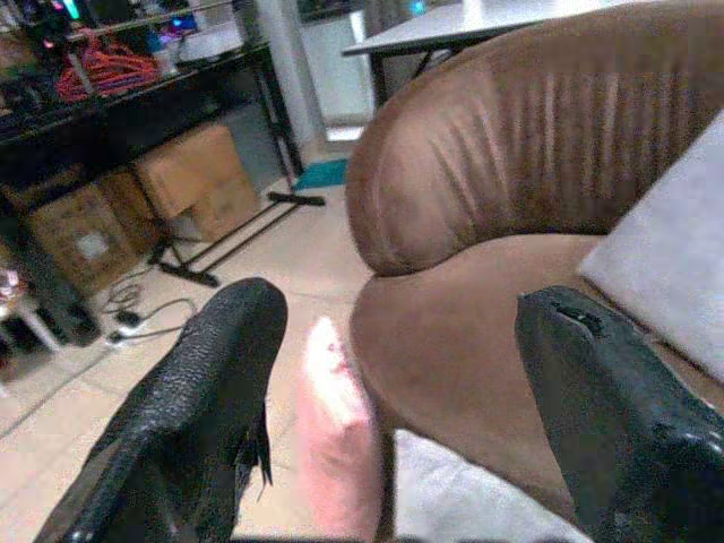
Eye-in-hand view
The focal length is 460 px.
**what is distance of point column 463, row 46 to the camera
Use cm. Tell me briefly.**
I'd estimate 107.7 cm.

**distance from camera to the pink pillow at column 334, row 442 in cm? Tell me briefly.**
Looks like 68.6 cm.

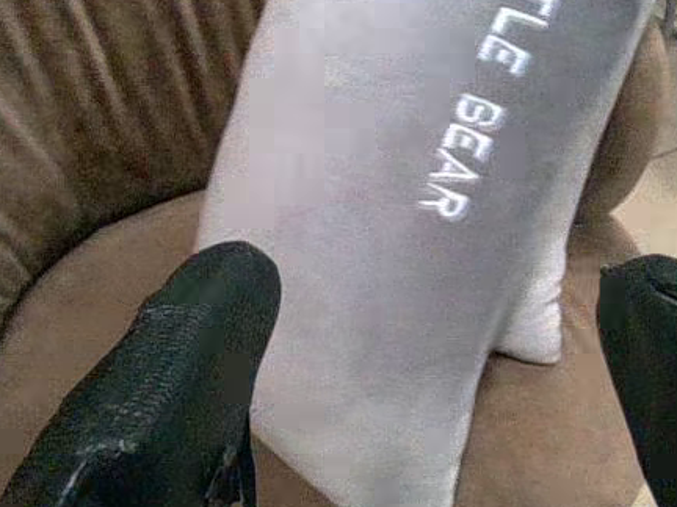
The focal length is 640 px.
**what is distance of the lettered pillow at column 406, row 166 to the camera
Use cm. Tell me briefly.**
I'd estimate 34.5 cm.

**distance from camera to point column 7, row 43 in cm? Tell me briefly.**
Looks like 56.0 cm.

